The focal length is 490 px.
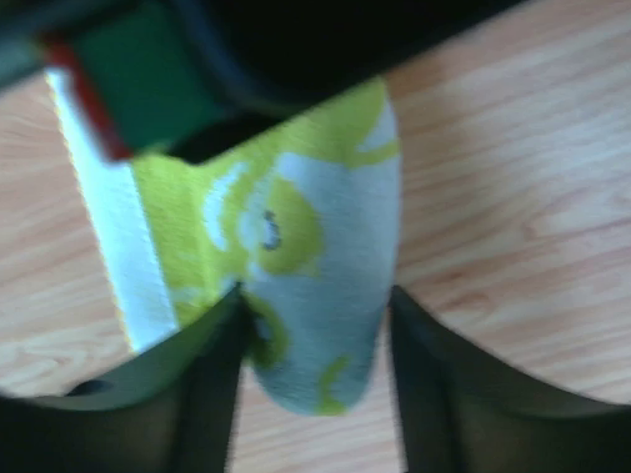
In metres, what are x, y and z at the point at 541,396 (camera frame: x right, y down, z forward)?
(0.034, 0.024, 0.072)

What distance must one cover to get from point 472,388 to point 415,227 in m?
0.073

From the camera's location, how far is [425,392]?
0.096 metres

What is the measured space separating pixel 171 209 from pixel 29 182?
6.6 centimetres

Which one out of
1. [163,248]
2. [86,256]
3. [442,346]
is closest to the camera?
[442,346]

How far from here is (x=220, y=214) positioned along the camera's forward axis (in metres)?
0.131

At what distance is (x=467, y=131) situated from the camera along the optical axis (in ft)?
0.432

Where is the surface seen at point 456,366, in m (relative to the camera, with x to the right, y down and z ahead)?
(0.026, 0.024, 0.088)

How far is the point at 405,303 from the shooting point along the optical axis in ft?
0.427

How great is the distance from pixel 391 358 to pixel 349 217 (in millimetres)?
48

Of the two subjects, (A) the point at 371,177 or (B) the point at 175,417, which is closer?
(B) the point at 175,417

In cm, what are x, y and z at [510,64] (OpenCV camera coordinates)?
(5.0, -4.4, 12.4)

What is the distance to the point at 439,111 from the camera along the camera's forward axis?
0.132 meters

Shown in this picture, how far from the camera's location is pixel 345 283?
0.126 metres

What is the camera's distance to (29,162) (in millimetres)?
168

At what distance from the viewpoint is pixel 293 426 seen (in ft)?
0.583

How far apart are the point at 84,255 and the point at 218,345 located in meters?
0.096

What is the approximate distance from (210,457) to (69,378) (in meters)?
0.127

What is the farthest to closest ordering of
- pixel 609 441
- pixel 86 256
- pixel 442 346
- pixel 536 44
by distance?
pixel 86 256, pixel 536 44, pixel 442 346, pixel 609 441

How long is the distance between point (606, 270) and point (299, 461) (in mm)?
125

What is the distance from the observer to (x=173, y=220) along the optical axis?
143mm

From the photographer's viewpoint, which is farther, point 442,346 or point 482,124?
point 482,124

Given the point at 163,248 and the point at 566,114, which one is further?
the point at 163,248
